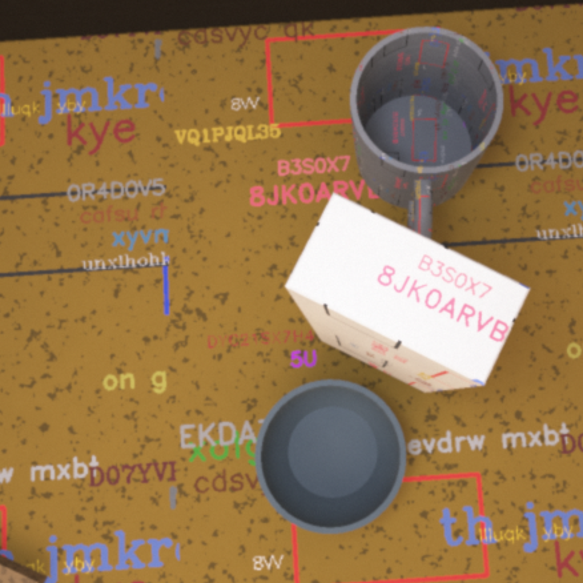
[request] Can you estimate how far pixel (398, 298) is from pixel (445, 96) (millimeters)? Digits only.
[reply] 253
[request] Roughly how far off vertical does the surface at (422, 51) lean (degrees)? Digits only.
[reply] 1
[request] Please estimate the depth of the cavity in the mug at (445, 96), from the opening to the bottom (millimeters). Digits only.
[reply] 75
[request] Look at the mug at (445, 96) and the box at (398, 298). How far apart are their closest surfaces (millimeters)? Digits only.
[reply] 22
